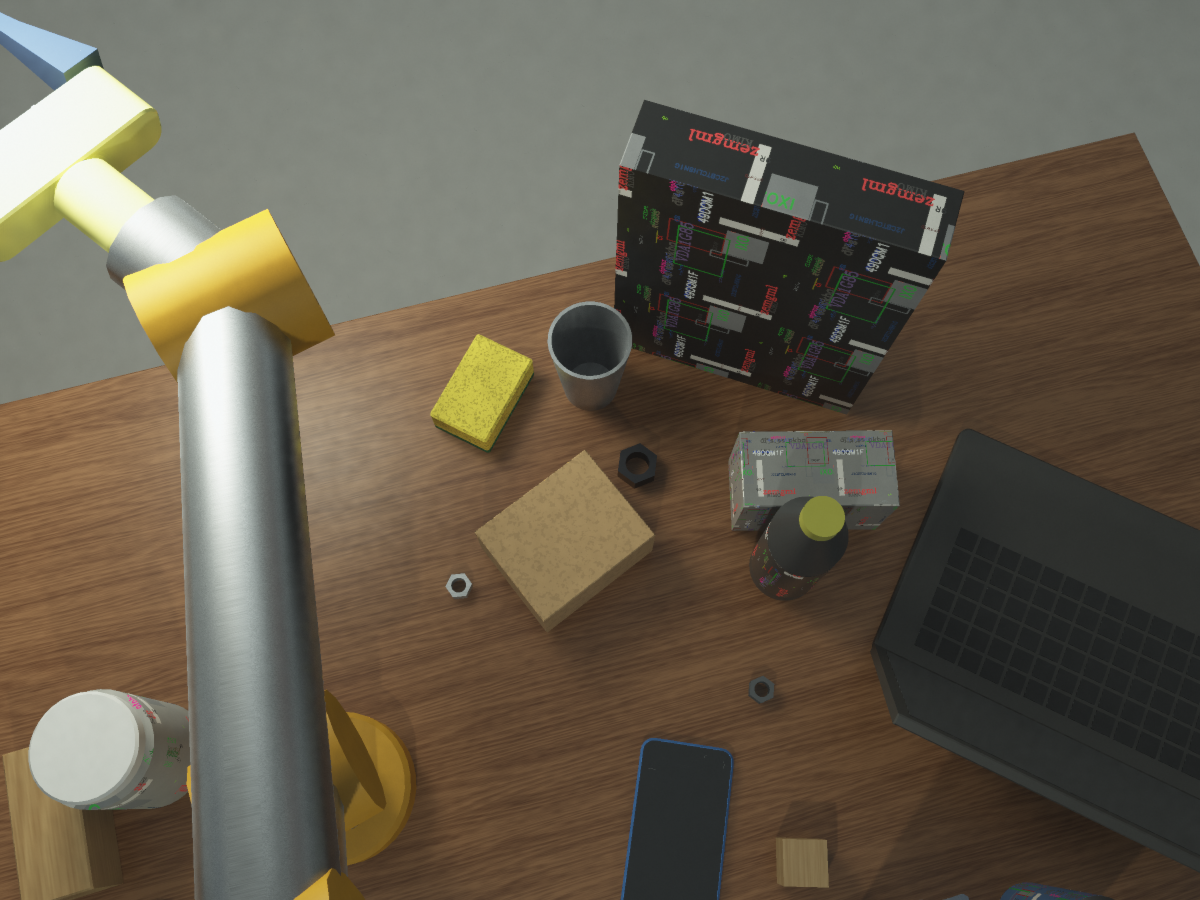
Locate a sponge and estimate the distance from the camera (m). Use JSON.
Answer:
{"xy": [483, 393], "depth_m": 0.941}

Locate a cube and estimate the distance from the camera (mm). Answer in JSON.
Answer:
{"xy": [802, 862], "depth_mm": 823}

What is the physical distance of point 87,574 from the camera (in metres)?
0.924

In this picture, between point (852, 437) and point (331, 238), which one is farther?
point (331, 238)

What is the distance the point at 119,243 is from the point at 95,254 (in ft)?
4.636

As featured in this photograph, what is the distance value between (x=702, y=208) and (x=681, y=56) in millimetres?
1443

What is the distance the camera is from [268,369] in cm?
63.3

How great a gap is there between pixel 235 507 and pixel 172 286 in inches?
6.00

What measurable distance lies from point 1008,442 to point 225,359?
67.3 centimetres

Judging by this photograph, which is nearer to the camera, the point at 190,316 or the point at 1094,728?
the point at 190,316

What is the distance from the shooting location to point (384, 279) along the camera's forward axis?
1902mm

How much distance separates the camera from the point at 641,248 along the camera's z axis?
2.655ft

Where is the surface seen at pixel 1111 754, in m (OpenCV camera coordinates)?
(0.411, 0.244, 0.869)

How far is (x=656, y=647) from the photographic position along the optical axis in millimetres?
906

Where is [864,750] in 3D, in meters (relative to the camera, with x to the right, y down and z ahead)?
(0.215, 0.245, 0.881)

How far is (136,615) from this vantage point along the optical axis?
913mm

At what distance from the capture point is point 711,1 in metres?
2.087

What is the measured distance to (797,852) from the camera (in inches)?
32.48

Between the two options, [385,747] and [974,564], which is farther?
[974,564]
